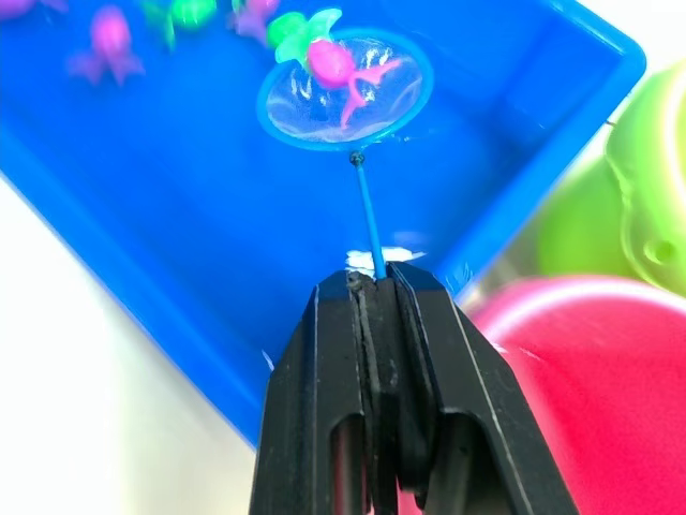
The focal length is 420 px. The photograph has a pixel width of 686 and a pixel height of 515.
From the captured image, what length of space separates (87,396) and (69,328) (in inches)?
1.22

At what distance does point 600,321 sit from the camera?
139mm

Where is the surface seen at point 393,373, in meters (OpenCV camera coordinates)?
(0.008, 0.018, 0.064)

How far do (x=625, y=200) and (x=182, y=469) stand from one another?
195mm

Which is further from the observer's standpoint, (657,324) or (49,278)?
(49,278)

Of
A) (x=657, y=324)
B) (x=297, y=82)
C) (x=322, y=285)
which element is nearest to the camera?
(x=322, y=285)

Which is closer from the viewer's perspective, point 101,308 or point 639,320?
point 639,320

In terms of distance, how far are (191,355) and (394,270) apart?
0.225 ft

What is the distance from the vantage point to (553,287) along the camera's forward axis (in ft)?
0.437

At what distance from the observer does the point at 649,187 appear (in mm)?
136

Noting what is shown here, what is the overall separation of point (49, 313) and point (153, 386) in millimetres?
58

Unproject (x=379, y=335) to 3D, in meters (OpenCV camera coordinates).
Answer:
(0.006, 0.013, 0.070)

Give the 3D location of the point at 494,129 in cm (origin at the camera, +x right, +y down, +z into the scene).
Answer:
(7.8, -6.4, 21.4)

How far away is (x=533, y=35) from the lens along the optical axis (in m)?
0.184

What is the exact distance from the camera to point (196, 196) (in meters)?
0.197

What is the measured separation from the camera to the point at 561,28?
0.175m

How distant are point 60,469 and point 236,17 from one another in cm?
23.1

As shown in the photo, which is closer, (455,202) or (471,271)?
(471,271)

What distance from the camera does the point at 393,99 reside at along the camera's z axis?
171mm

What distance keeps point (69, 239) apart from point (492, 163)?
184 millimetres

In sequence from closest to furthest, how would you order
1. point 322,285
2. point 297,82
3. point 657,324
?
point 322,285 → point 657,324 → point 297,82

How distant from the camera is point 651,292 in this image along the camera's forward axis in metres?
0.131

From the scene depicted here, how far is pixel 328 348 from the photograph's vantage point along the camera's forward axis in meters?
0.064
